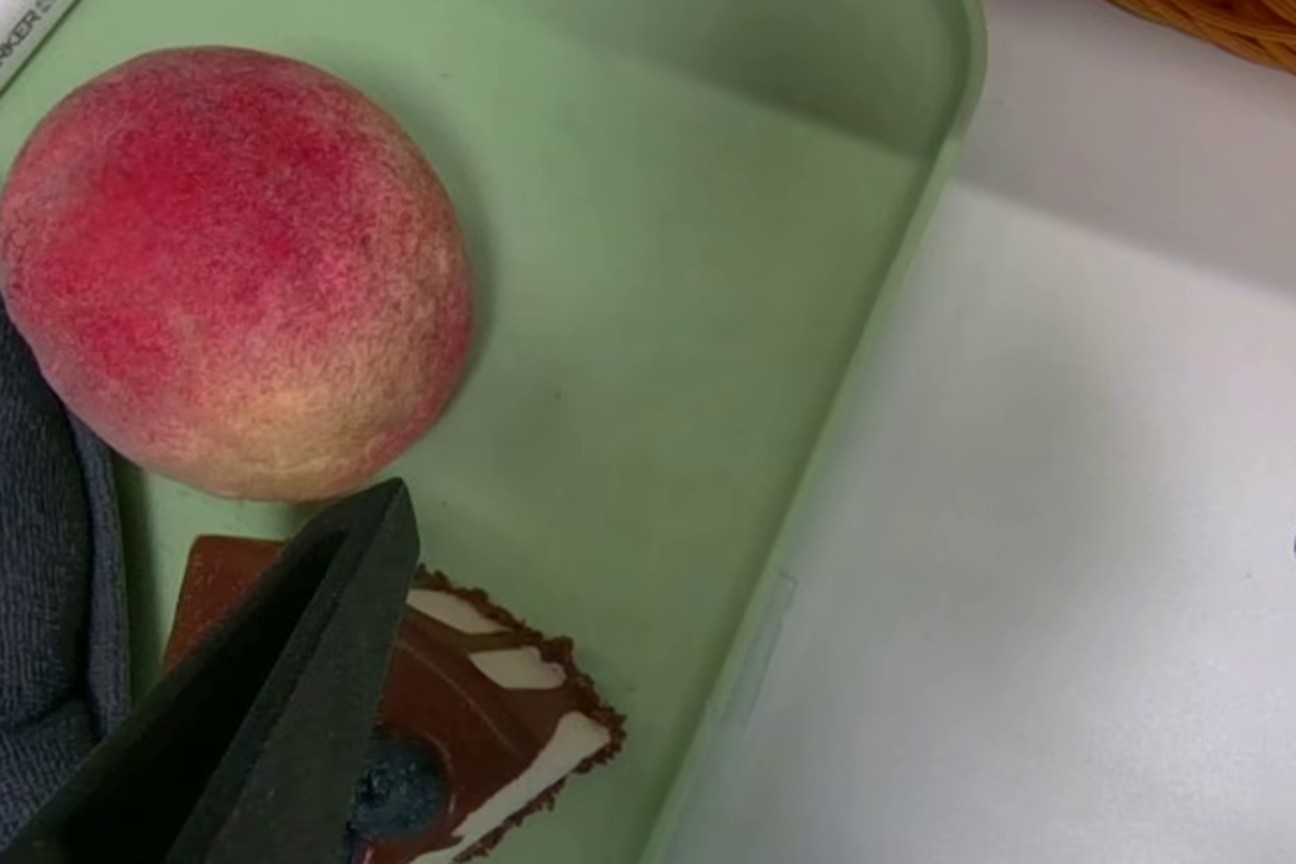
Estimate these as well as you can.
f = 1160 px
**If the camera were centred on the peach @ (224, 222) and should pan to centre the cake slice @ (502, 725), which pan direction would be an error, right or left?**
Left

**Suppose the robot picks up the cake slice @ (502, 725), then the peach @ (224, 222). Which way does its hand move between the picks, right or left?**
Left

